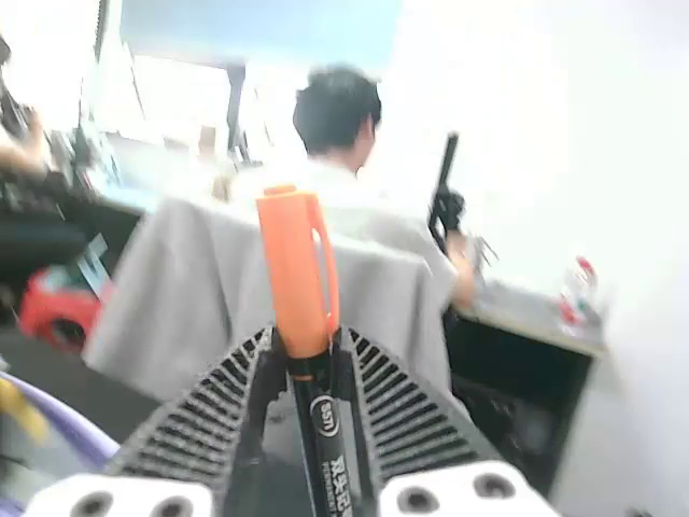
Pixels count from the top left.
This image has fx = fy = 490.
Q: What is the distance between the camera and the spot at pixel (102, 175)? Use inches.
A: 116.8
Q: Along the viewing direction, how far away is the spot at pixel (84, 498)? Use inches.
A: 2.8
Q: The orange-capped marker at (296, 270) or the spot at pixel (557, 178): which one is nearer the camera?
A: orange-capped marker at (296, 270)
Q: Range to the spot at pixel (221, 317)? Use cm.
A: 87.5
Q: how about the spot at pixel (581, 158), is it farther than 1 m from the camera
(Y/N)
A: Y
